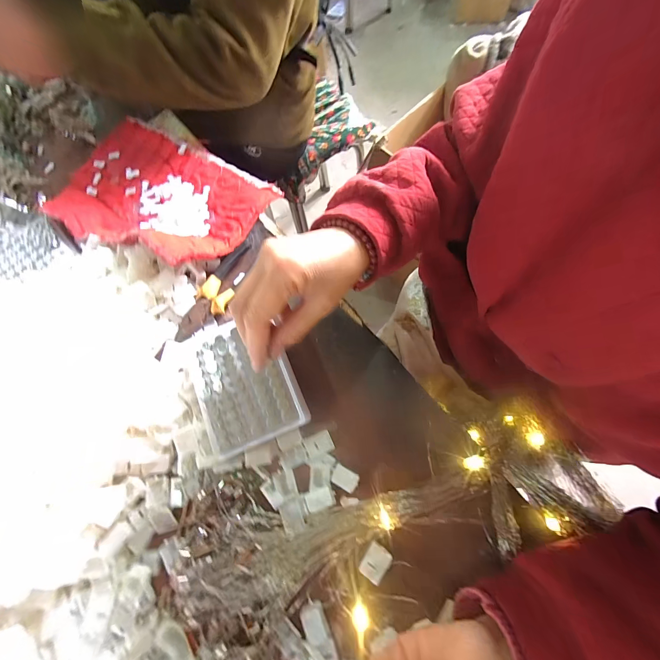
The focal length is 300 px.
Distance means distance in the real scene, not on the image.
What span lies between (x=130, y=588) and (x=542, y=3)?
0.562 meters

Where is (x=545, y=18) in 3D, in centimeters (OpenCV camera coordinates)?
(14.4, -20.8, 20.0)

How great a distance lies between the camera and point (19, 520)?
0.265 meters

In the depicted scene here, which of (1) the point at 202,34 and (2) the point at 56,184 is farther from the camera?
(2) the point at 56,184

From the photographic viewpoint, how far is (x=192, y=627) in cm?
24.4

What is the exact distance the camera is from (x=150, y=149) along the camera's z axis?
0.452 meters

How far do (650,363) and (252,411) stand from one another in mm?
297

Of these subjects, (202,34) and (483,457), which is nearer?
(483,457)

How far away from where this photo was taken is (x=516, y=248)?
9.20 inches

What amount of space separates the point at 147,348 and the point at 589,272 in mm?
412

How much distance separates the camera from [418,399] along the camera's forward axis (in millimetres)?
321

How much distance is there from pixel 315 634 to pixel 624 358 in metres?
0.322

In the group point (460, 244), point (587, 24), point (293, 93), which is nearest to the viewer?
point (587, 24)

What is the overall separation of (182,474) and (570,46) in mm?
433

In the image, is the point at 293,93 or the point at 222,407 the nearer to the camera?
the point at 222,407

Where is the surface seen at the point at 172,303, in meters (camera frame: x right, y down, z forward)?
(-0.182, -0.030, 0.346)

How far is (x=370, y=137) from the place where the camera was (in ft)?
2.624

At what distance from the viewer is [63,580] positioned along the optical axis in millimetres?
244

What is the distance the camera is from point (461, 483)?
0.861 ft

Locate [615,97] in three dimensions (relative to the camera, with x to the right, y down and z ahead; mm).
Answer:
(148, -120, 155)

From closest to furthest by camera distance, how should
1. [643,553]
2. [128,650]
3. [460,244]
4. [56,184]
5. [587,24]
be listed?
[587,24] → [643,553] → [128,650] → [460,244] → [56,184]

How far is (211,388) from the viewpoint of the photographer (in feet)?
1.013

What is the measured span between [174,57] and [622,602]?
689 millimetres
